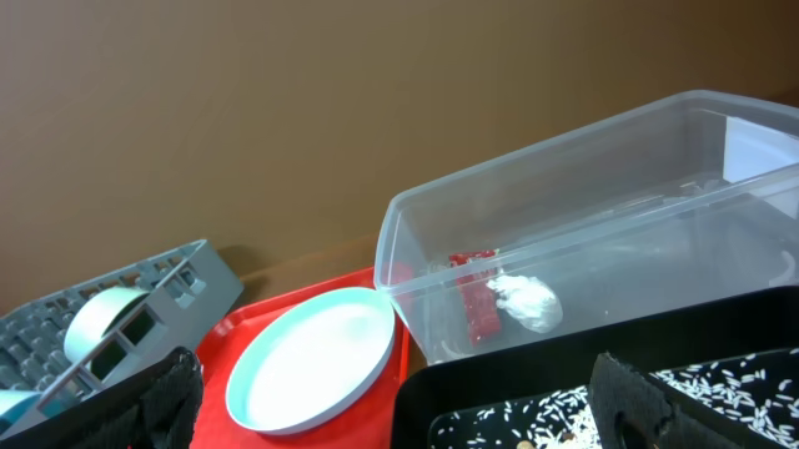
Tool tip up/down in camera frame to the red tray @ 358,429 ... down
forward reach from fingertips to the red tray @ 358,429 ... 151 mm
the red tray @ 358,429 lateral side relative to the gripper ... left
